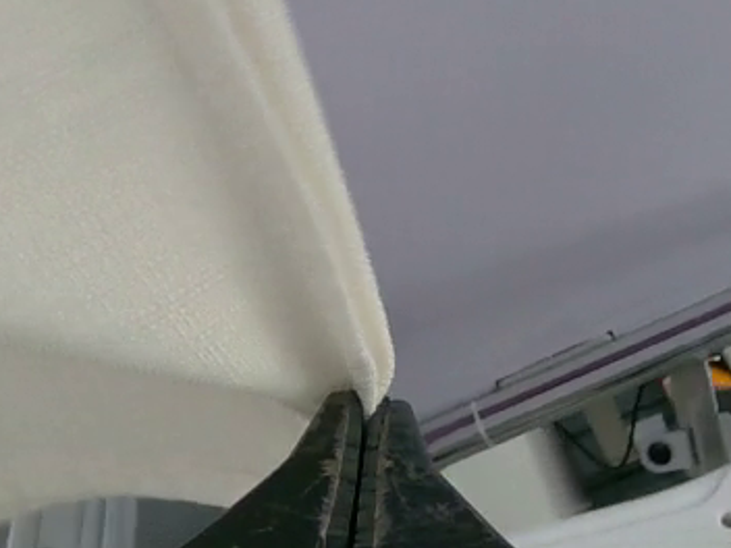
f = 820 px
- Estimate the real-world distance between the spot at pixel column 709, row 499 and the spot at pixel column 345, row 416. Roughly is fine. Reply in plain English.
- The spot at pixel column 709, row 499 and the spot at pixel column 345, row 416 are 0.21 metres apart.
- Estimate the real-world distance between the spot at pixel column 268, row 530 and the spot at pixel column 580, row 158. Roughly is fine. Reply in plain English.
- The spot at pixel column 268, row 530 and the spot at pixel column 580, row 158 are 0.49 metres apart.
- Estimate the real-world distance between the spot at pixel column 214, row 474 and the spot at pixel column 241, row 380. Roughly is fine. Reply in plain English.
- The spot at pixel column 214, row 474 and the spot at pixel column 241, row 380 are 0.03 metres apart.
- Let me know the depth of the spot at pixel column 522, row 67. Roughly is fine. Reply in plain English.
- The camera's distance to the spot at pixel column 522, row 67 comes out to 0.49 metres.
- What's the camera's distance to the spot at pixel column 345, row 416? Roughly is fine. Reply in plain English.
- The spot at pixel column 345, row 416 lies at roughly 0.13 metres from the camera.
